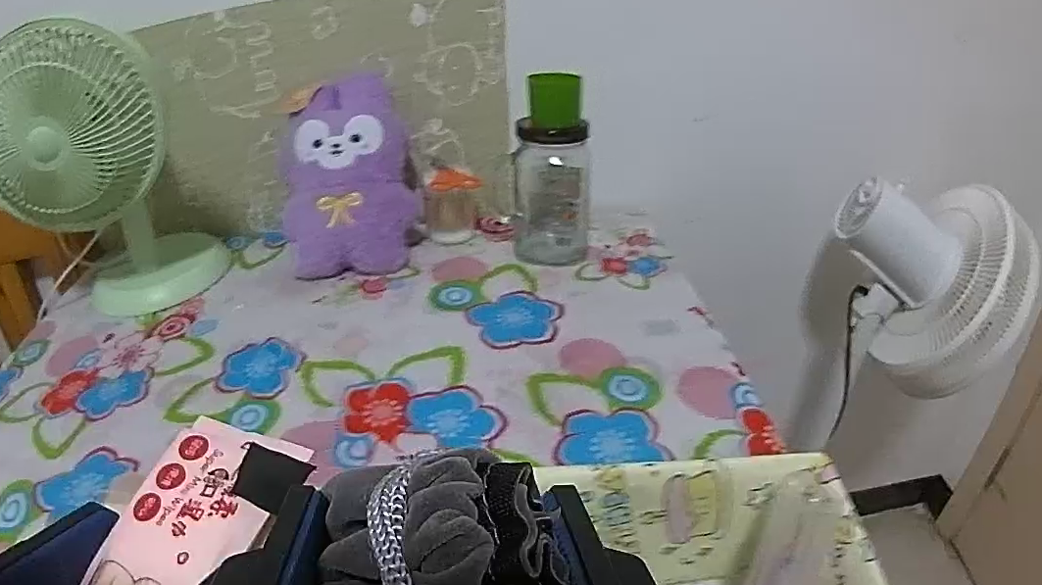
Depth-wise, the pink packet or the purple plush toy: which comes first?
pink packet
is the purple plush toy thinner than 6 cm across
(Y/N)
N
